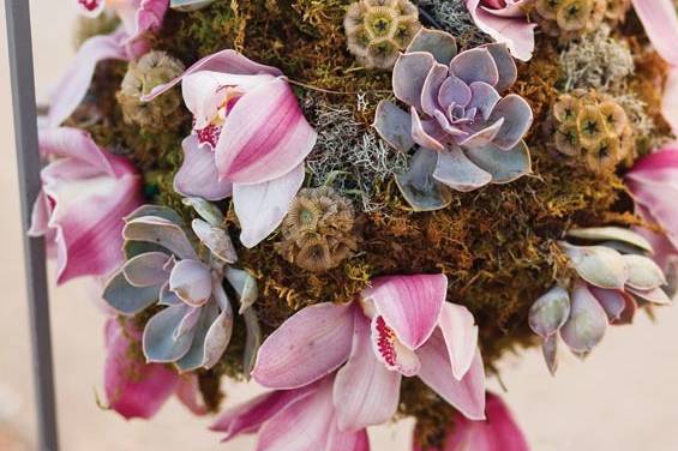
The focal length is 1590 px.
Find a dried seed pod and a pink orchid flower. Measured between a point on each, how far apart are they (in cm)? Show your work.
Dried seed pod: at (318, 230), depth: about 67.2 cm
Pink orchid flower: at (379, 349), depth: about 68.7 cm
Offset across the image: about 5.7 cm
Depth offset = 68.7 - 67.2 = 1.5 cm
Straight-line distance = sqrt(offset across the image^2 + depth offset^2) = sqrt(5.7^2 + 1.5^2) = 5.9 cm
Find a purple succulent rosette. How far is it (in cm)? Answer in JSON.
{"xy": [455, 119], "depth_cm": 66.7}
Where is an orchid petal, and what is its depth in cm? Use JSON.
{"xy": [217, 65], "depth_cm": 68.3}
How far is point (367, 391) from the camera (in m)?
0.708
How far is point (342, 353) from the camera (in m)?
0.710
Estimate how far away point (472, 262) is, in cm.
70.8
